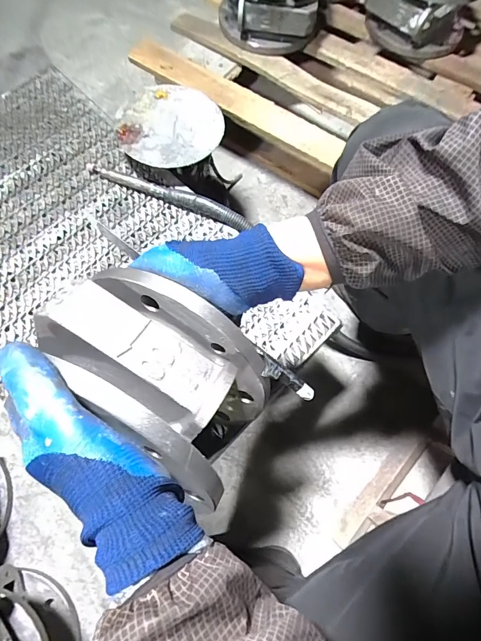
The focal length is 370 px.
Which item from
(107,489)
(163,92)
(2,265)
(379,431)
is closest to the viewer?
(107,489)

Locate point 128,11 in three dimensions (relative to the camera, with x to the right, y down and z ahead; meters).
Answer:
(-0.291, -0.802, 0.953)

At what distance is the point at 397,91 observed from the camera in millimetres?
819

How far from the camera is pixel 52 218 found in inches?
21.78

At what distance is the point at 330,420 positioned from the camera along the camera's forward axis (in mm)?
671

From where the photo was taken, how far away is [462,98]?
0.796 m

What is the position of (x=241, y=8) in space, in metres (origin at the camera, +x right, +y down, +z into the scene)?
(0.002, -0.621, 0.729)

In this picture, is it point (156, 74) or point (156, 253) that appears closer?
point (156, 253)

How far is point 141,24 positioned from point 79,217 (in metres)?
0.762

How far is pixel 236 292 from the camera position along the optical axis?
0.955 feet

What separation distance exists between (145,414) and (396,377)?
58.4 centimetres

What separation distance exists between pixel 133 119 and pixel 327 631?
0.648 metres

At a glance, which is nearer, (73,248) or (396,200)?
(396,200)

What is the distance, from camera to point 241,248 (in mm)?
283

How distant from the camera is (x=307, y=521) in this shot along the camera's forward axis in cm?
60.9

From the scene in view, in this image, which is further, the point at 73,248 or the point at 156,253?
the point at 73,248

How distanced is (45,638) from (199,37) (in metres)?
1.025

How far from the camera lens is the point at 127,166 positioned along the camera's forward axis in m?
0.592

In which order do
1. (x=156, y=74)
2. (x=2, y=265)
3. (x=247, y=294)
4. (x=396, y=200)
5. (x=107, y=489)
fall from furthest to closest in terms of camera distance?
(x=156, y=74), (x=2, y=265), (x=247, y=294), (x=396, y=200), (x=107, y=489)

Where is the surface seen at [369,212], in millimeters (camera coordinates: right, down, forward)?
(89, -75, 253)

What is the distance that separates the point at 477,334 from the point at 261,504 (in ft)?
1.462

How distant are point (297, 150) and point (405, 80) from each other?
0.306 m

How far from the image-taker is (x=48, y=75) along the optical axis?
0.629 meters
